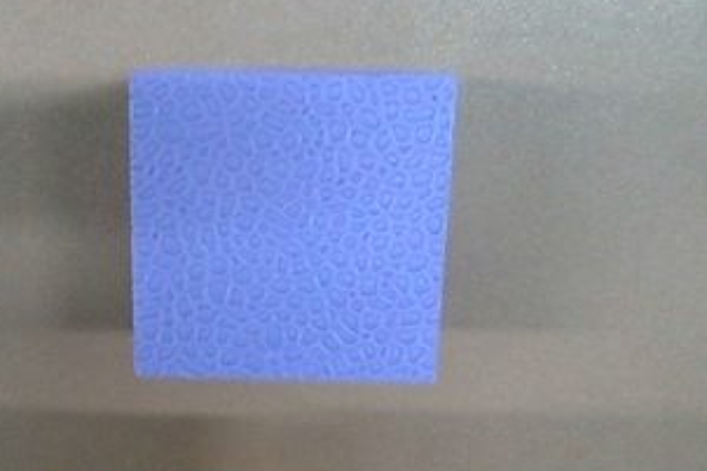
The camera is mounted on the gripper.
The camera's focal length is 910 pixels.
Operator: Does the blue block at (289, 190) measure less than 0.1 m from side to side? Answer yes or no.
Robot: yes
